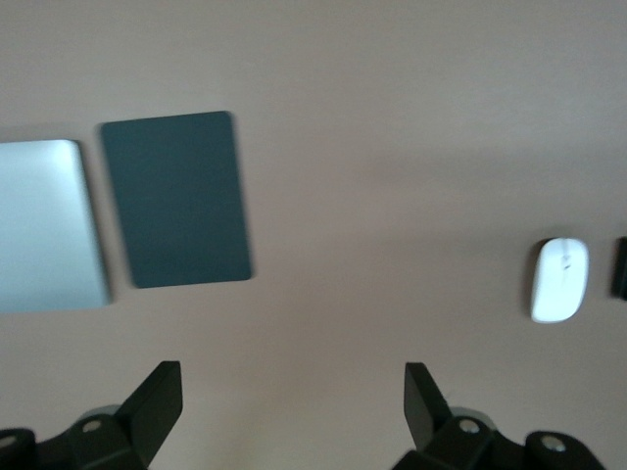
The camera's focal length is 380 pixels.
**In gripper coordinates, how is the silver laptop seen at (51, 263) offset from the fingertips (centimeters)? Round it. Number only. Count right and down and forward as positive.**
(-32, 0, 31)

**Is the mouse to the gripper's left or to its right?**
right

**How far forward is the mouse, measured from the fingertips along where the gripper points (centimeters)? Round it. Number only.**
30

